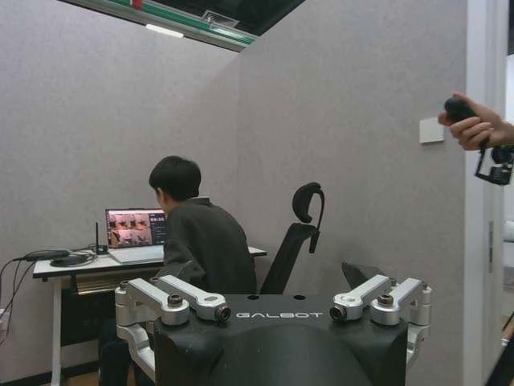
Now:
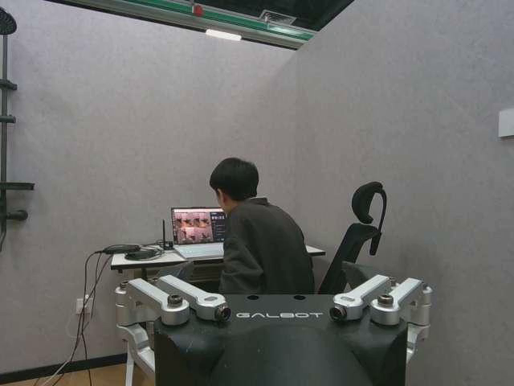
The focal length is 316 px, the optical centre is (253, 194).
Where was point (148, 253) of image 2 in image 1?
[79, 259]
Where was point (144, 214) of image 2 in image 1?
[75, 216]
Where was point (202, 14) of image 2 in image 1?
[142, 7]
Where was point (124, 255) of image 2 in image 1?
[49, 261]
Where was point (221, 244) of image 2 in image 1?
[161, 246]
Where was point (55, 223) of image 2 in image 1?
out of view
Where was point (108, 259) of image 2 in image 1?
[30, 267]
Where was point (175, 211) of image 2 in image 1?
[110, 213]
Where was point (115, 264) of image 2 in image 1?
[38, 272]
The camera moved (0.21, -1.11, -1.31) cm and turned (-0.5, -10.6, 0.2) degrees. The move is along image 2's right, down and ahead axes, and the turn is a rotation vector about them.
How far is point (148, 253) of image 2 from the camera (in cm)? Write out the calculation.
In image 1: (79, 259)
Lens distortion: small
With the camera's turn undone = (79, 259) rotated by (0.5, 10.6, -0.2) degrees = (149, 252)
Disparity in x = 149 - 148 = 1 px, too small to triangulate
Depth by eye ≈ 168.3 cm
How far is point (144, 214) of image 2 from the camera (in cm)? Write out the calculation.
In image 1: (75, 216)
Lens distortion: small
With the camera's turn undone = (75, 216) rotated by (0.5, 10.6, -0.2) degrees = (146, 212)
Disparity in x = 146 - 144 = 2 px, too small to triangulate
Depth by eye ≈ 204.5 cm
